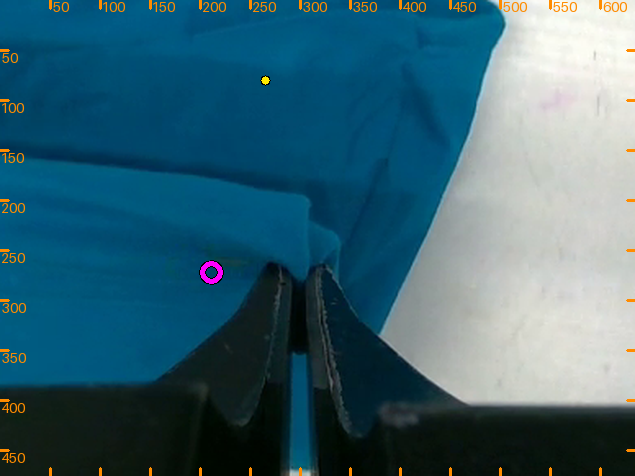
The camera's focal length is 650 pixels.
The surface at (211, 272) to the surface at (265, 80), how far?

~2.7 inches

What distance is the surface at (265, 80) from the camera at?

~8.8 inches

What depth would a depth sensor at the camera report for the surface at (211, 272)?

~8.3 inches

